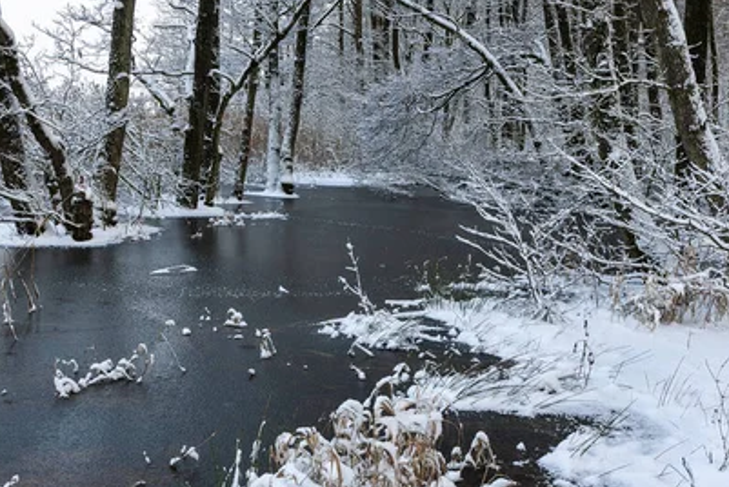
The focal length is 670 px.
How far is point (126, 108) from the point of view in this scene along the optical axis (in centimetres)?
974

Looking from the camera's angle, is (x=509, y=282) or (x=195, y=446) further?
(x=509, y=282)

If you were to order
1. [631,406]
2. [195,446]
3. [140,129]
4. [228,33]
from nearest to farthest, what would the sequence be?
[195,446]
[631,406]
[140,129]
[228,33]

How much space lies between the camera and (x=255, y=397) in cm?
416

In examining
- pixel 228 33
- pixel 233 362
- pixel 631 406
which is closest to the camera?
pixel 631 406

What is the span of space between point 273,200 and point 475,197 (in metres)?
8.37

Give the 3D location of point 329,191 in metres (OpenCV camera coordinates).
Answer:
(-0.97, -1.44, 18.48)

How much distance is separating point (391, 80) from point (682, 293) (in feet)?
35.4

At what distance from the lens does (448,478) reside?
2.63m

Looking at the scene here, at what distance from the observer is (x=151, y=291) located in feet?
21.9

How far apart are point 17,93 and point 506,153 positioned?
8716mm

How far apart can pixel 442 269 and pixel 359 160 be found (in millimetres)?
13509

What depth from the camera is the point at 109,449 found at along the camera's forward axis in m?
3.34

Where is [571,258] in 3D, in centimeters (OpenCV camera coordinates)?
(229, 17, 766)

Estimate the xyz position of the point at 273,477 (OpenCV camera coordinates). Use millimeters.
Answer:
(-298, 758, 2183)

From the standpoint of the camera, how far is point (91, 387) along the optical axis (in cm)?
419

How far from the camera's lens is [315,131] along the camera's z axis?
24.5m

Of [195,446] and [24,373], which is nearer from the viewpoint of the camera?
[195,446]

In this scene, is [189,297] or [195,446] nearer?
[195,446]

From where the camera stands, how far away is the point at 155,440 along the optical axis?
11.4 feet

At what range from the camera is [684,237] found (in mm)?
5982

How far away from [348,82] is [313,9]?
355 cm

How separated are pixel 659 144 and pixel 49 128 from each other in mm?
7421
